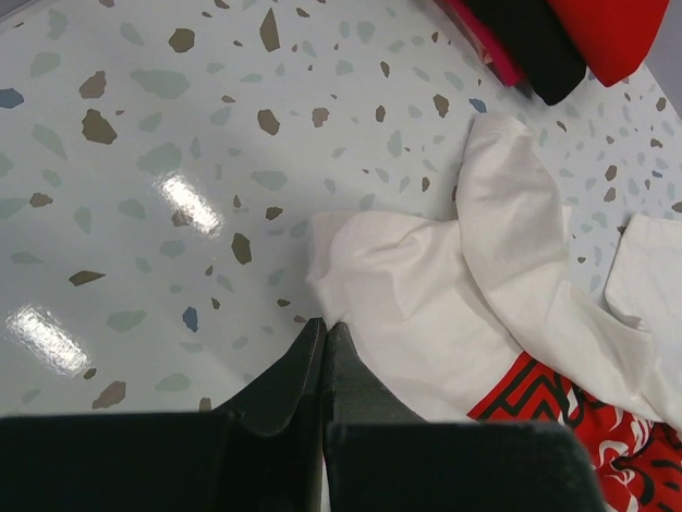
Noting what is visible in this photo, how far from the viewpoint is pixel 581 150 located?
40.4 cm

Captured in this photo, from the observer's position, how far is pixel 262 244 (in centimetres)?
29.3

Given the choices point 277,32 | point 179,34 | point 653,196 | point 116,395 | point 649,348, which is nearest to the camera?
point 116,395

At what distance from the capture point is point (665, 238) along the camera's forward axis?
43.7cm

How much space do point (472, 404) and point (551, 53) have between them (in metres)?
0.29

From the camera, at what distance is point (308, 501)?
7.5cm

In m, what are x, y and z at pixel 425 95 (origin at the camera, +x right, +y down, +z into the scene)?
(0.070, -0.132, 0.347)

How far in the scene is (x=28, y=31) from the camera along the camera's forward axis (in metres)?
0.26

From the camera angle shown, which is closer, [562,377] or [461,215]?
[461,215]

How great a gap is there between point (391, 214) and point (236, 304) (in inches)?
4.86

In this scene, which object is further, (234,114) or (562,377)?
(562,377)

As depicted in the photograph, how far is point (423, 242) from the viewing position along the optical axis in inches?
12.18

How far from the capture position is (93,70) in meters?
0.27

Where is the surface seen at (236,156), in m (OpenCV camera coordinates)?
(-0.071, -0.068, 0.292)

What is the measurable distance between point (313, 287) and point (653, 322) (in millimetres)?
371

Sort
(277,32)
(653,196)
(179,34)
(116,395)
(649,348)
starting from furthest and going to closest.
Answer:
(653,196) > (649,348) > (277,32) > (179,34) > (116,395)

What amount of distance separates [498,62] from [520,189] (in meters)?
0.11

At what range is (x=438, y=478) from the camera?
0.100ft

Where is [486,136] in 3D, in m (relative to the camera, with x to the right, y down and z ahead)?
(0.122, -0.100, 0.353)

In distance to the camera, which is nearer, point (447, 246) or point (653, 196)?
point (447, 246)

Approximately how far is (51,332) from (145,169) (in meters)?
0.11

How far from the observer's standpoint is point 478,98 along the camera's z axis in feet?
1.20

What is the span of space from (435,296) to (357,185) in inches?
4.01
